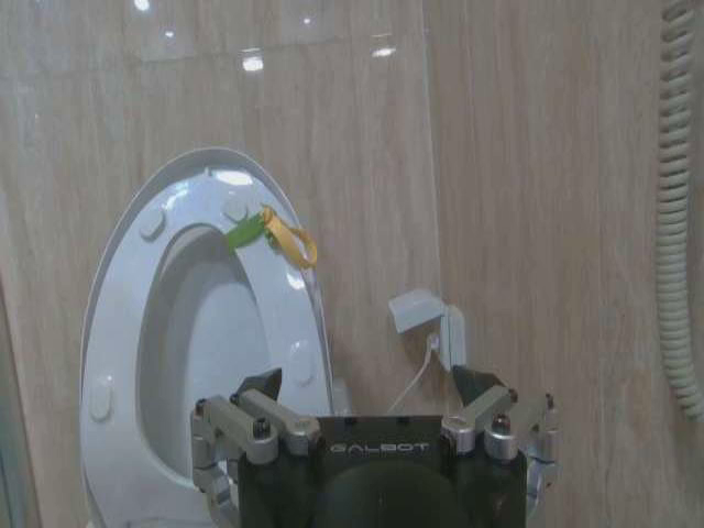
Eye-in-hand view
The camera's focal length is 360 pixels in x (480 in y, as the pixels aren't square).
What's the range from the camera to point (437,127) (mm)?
843 millimetres.

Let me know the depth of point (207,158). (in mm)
621 millimetres.

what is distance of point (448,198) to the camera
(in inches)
32.3 inches.

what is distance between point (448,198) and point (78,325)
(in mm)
918 millimetres.

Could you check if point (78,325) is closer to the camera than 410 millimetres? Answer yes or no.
No.

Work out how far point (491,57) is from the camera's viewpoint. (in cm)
57.5 centimetres.

